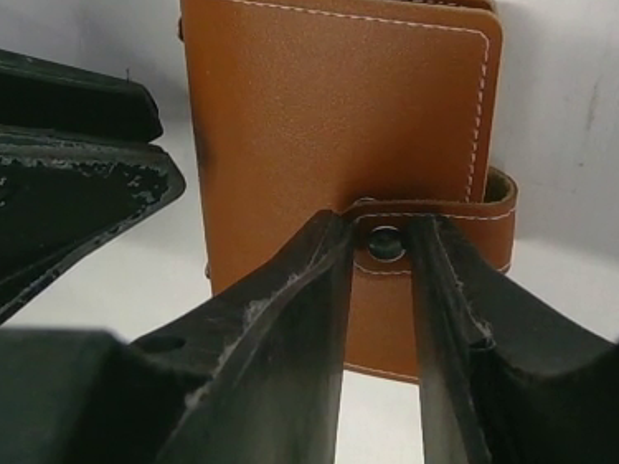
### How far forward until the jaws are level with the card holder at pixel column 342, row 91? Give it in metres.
0.022

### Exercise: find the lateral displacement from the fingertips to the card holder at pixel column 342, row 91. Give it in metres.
0.010 to the left

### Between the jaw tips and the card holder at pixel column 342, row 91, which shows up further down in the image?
the jaw tips

